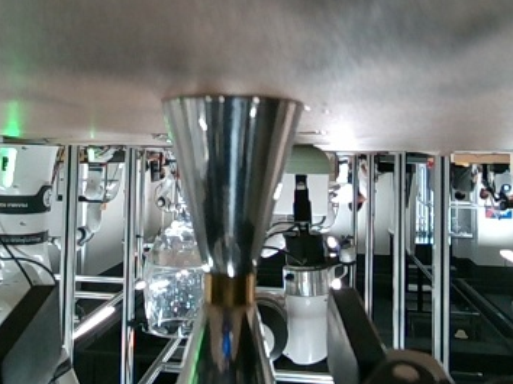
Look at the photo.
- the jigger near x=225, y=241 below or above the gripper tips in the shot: Above
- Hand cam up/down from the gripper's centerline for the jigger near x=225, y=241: Up
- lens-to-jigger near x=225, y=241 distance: 6 inches
